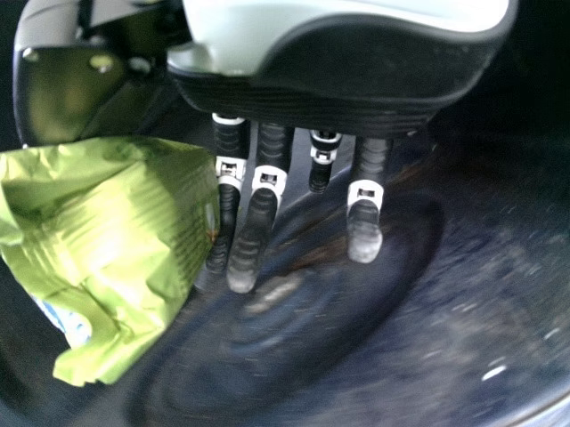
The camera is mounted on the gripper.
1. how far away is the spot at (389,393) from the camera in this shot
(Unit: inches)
3
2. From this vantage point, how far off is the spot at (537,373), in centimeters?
5
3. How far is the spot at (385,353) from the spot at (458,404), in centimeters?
4
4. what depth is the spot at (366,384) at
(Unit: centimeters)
8
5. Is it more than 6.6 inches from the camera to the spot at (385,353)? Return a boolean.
False
